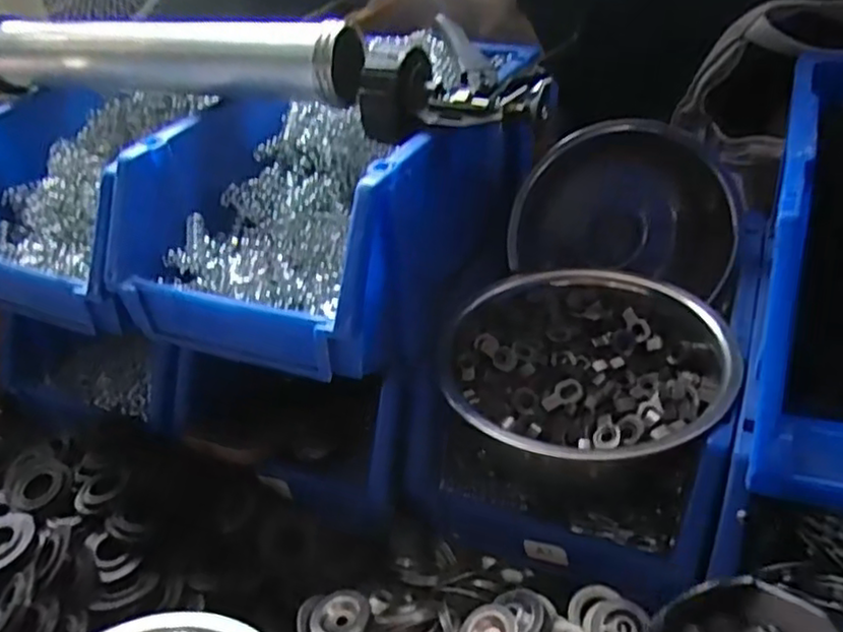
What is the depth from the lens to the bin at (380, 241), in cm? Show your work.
Opposite edges: (108, 225), (503, 261)
Actual size across the line of sight ~ 28.9 cm
Size in pixels = sqrt((503 - 108)**2 + (261 - 225)**2) = 397 px
Focal length ~ 700 px
Distance = focal length * actual size / size in pixels = 700 * 28.9 / 397 = 51.0 cm
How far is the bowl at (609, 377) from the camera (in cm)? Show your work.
Opposite edges: (440, 364), (743, 364)
Actual size across the line of sight ~ 21.4 cm
Size in pixels = 743 - 440 = 303 px
Distance = focal length * actual size / size in pixels = 700 * 21.4 / 303 = 49.4 cm
